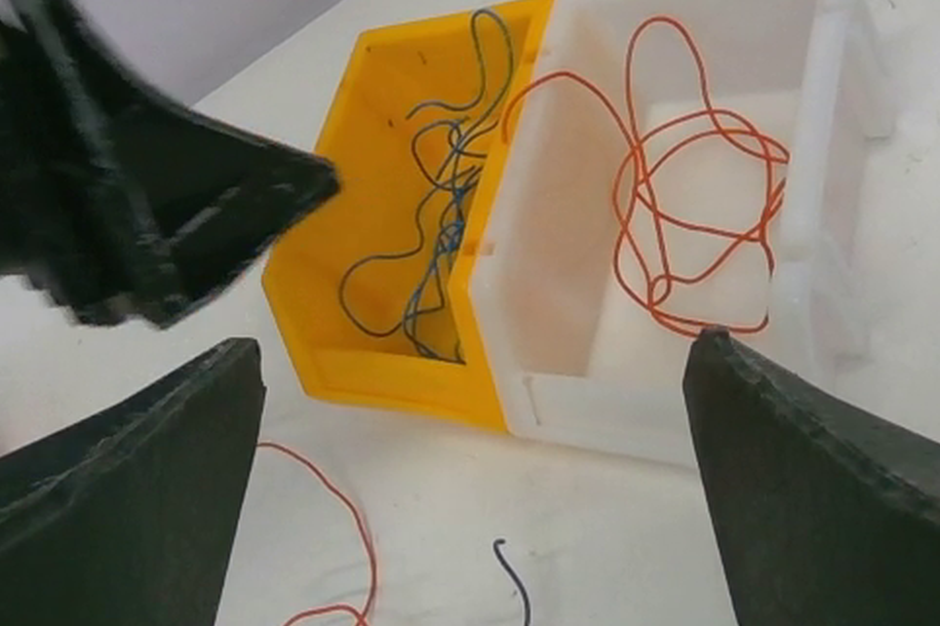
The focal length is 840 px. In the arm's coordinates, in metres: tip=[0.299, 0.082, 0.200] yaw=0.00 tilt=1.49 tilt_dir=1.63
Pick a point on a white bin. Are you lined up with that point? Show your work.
White bin: pixel (769, 8)
Spot straight below the gripper: (796, 560)
Offset right in the image ≈ 0.044 m (as if seen from straight overhead; perspective puts the point's pixel left of the landing spot)
Offset up in the image ≈ 0.190 m
Image right, in the arm's axes = (cos(yaw), sin(yaw)) = (cos(0.00), sin(0.00)) = (1.000, 0.000)
Image up, in the arm's axes = (-sin(yaw), cos(yaw)) = (0.000, 1.000)
Move = offset right · image right + offset up · image up = 0.044 · (1.000, 0.000) + 0.190 · (0.000, 1.000) = (0.044, 0.190) m
Goal = tip + move = (0.299, 0.082) + (0.044, 0.190) = (0.343, 0.272) m
Distance to move = √(0.044² + 0.190²) = 0.195 m
Lined up (within 0.02 m)? 0.195 ≥ 0.02, so no
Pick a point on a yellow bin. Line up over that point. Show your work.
Yellow bin: pixel (414, 67)
Spot straight below the gripper: (796, 560)
Offset right in the image ≈ -0.124 m
Offset up in the image ≈ 0.246 m
Image right, in the arm's axes = (cos(yaw), sin(yaw)) = (cos(0.00), sin(0.00)) = (1.000, 0.000)
Image up, in the arm's axes = (-sin(yaw), cos(yaw)) = (0.000, 1.000)
Move = offset right · image right + offset up · image up = -0.124 · (1.000, 0.000) + 0.246 · (0.000, 1.000) = (-0.124, 0.246) m
Goal = tip + move = (0.299, 0.082) + (-0.124, 0.246) = (0.175, 0.328) m
Distance to move = √((-0.124)² + 0.246²) = 0.275 m
Lined up before moving (within 0.02 m)? 0.275 ≥ 0.02, so no
